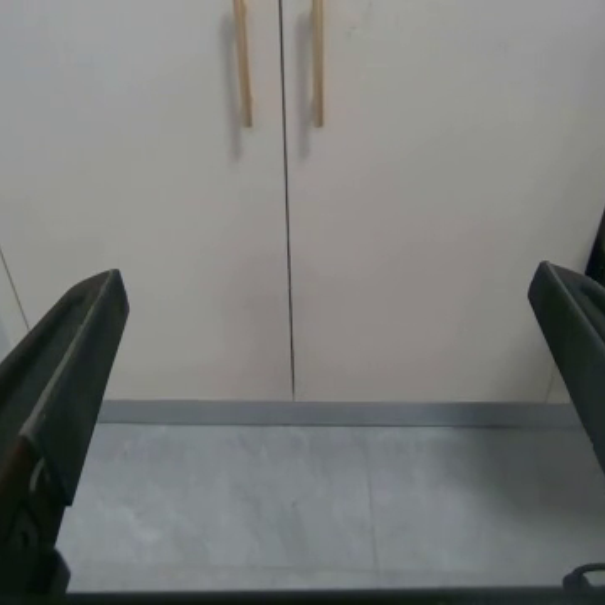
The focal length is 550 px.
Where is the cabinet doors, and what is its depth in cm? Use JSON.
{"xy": [429, 185], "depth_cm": 69.4}
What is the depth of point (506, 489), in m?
0.91
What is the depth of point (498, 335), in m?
0.83
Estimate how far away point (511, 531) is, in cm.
85.0
